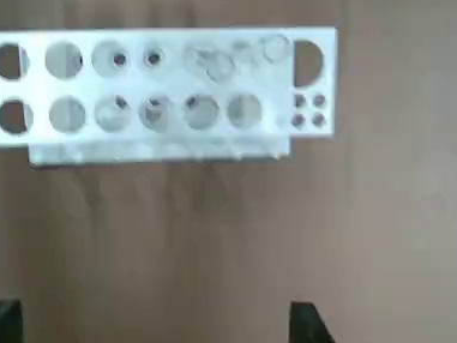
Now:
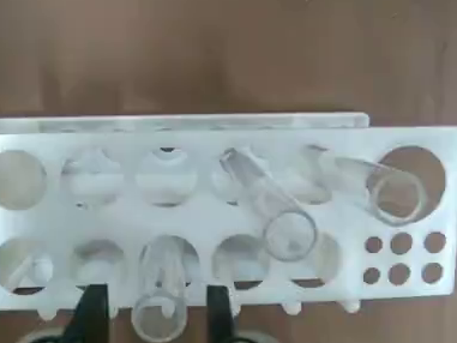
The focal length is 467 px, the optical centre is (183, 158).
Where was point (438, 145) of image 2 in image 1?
[318, 39]
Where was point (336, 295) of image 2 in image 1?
[259, 133]
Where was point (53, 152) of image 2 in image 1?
[86, 42]
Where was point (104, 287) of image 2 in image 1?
on the gripper
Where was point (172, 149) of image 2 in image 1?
[157, 42]
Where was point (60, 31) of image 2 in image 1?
out of view
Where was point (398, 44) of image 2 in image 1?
out of view
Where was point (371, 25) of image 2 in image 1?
out of view
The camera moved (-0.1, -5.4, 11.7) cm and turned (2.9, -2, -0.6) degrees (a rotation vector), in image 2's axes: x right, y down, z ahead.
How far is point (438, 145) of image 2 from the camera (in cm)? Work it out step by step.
Same point in image 1: (318, 39)
Lens distortion: small
Corrected for the turn = (318, 39) rotated by (-2.9, 2, 0.6) degrees = (335, 64)
Shift in x = 335 - 438 = -103 px
Pixels from centre = 335 - 183 = 152 px
Depth = (focal length * move right - pixels from centre * move ahead) / shift = (467 * (-0.1) - 152 * 11.7) / (-103) = (-46.7 - 1778.4) / (-103) = -1825.1 / (-103) = 17.7 cm
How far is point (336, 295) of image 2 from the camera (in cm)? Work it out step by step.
Same point in image 1: (259, 133)
Lens distortion: small
Corrected for the turn = (259, 133) rotated by (-2.9, 2, 0.6) degrees = (276, 157)
Shift in y = 157 - 295 = -138 px
Pixels from centre = 157 - 158 = -1 px
Depth = (focal length * move down - pixels from centre * move ahead) / shift = (467 * (-5.4) - (-1) * 11.7) / (-138) = (-2521.8 - (-11.7)) / (-138) = -2510.1 / (-138) = 18.2 cm
